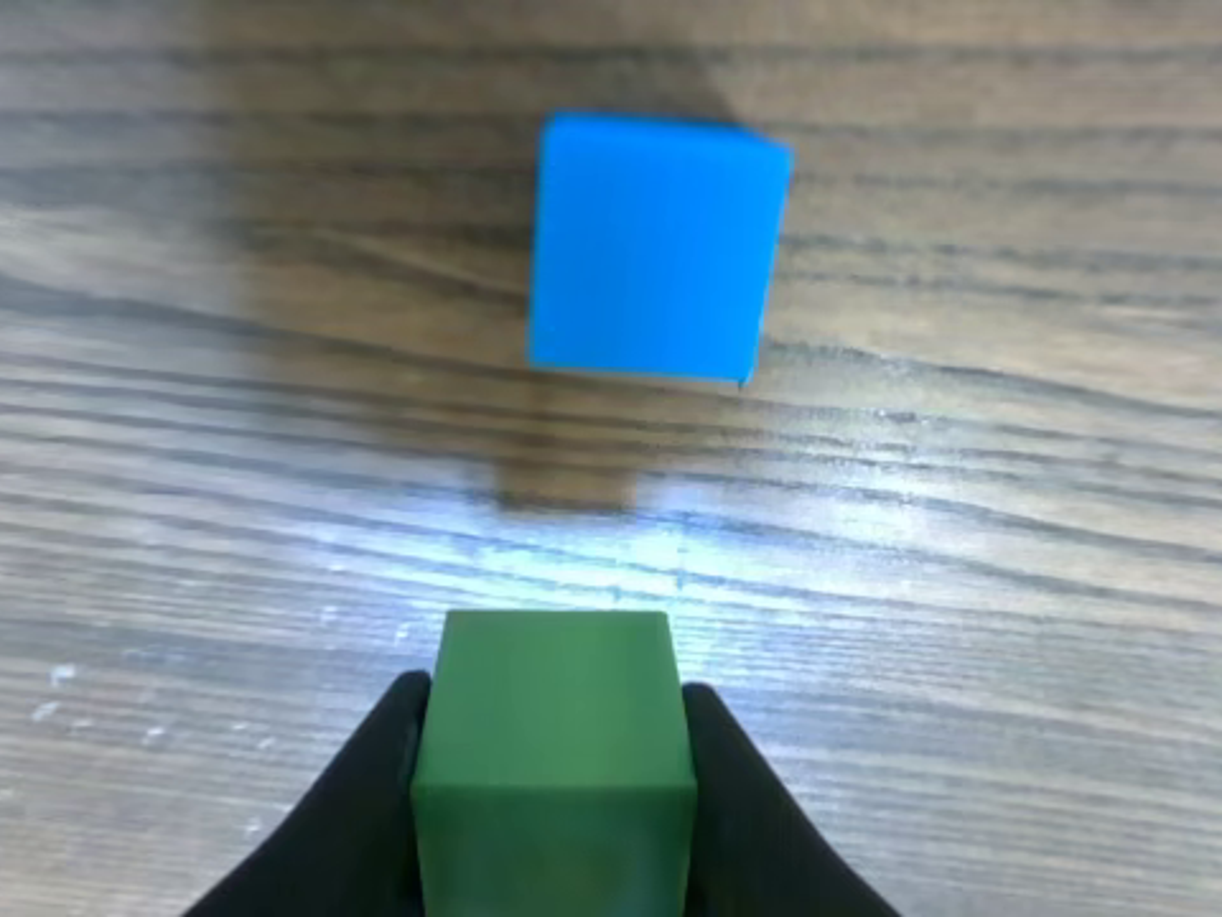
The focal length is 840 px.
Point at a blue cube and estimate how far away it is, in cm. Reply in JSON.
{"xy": [660, 189], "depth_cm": 8.8}
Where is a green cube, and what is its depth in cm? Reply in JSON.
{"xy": [551, 773], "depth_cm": 7.6}
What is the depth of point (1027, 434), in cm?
12.6
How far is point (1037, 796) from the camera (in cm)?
15.9
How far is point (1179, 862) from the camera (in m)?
0.165
